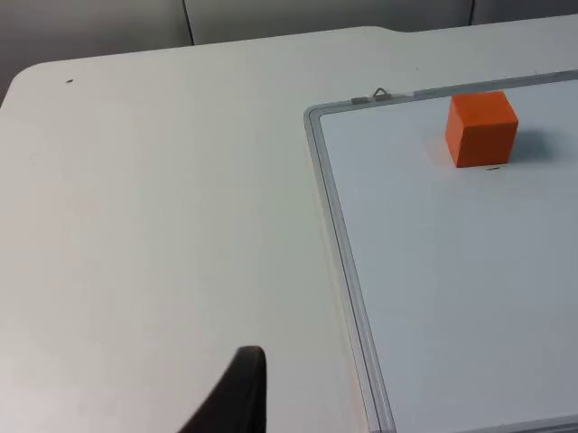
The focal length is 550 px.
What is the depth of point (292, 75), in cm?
67.8
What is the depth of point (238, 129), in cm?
61.5
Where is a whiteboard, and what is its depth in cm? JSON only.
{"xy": [464, 253], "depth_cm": 47.0}
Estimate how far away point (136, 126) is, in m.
0.631
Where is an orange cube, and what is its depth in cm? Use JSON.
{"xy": [482, 121], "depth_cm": 49.8}
